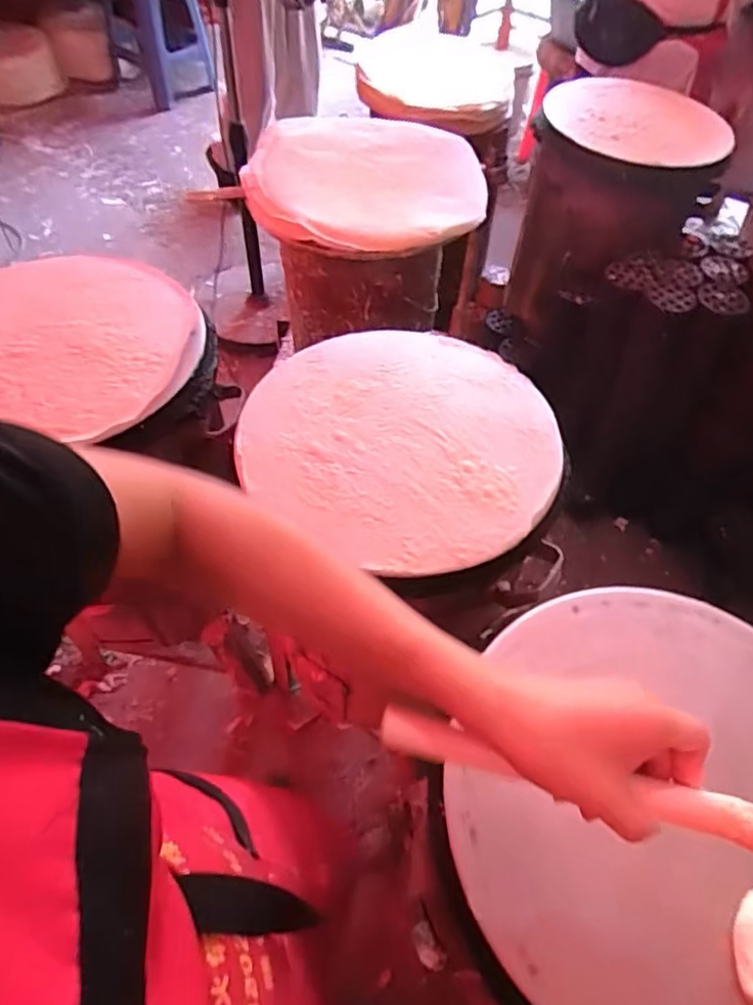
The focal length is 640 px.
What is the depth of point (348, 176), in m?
1.04
